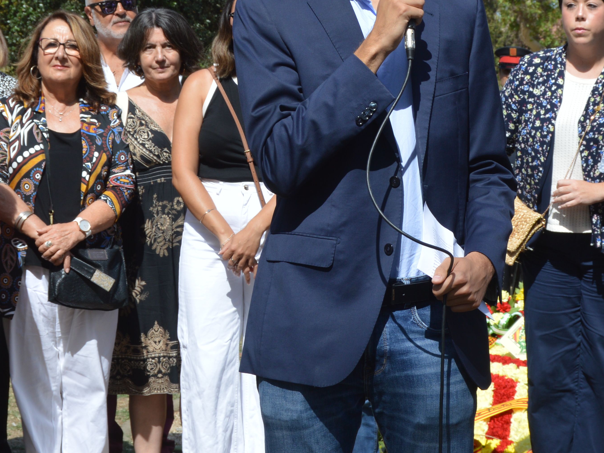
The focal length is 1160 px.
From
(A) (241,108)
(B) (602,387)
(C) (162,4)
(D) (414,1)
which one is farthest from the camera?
(C) (162,4)

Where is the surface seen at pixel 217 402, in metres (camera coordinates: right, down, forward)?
(-0.39, 0.81, 5.49)

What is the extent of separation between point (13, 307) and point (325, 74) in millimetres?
3451

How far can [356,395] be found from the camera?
283 centimetres

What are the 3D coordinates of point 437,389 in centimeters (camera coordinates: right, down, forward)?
(32, 38, 277)

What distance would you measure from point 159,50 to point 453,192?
3390 millimetres

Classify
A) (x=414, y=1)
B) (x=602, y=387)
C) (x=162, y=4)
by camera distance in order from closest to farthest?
(x=414, y=1) → (x=602, y=387) → (x=162, y=4)

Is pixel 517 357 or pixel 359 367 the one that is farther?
pixel 517 357

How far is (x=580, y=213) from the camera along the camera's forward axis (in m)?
5.25

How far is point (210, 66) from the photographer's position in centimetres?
565

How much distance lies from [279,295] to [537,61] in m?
3.21

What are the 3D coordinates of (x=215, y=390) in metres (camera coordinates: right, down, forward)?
(-0.40, 0.76, 5.49)

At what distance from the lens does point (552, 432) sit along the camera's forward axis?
548 cm

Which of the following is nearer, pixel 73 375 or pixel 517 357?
pixel 73 375

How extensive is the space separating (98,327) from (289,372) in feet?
10.6

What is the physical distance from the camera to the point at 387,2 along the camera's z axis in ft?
8.27

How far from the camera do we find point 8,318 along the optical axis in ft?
19.6

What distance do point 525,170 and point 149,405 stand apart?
2249mm

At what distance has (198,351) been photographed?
5479 millimetres

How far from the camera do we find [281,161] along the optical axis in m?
2.60

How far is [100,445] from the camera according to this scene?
5.79 metres

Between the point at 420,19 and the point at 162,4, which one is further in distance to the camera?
the point at 162,4

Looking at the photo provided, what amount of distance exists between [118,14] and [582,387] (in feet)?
11.1
